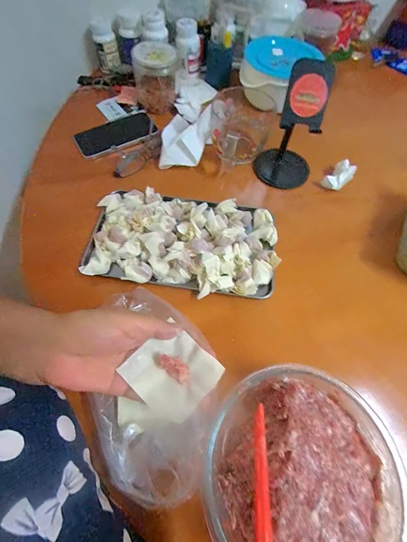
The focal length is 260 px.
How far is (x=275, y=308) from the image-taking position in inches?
22.48

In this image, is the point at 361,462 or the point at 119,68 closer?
the point at 361,462

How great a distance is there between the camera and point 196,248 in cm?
33.7

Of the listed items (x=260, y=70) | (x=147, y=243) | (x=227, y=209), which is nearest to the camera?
(x=147, y=243)

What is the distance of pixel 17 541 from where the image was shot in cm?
16.3

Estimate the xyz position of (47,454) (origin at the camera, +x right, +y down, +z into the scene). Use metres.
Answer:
(-0.123, 0.145, 0.202)

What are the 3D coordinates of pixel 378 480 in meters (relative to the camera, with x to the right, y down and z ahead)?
(0.153, 0.184, 0.225)

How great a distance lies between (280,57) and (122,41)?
1.303ft

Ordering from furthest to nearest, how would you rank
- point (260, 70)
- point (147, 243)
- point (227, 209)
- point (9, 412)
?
point (260, 70) > point (227, 209) > point (147, 243) > point (9, 412)

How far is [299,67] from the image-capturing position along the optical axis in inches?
14.16

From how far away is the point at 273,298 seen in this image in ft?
1.882

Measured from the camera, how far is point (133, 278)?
0.338m

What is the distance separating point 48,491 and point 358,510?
24.6cm

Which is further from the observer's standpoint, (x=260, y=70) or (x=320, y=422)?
(x=260, y=70)

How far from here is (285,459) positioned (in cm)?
22.1

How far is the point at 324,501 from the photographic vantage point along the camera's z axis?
0.689 feet

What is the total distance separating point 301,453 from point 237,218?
29.5cm

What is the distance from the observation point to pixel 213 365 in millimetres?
236

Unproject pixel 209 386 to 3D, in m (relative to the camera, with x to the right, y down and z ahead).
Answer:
(0.005, 0.104, 0.231)

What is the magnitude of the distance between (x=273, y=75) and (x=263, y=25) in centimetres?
14.7

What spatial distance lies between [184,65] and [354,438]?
74.3 centimetres

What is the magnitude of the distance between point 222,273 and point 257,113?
1.196 ft

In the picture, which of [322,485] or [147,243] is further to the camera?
[147,243]
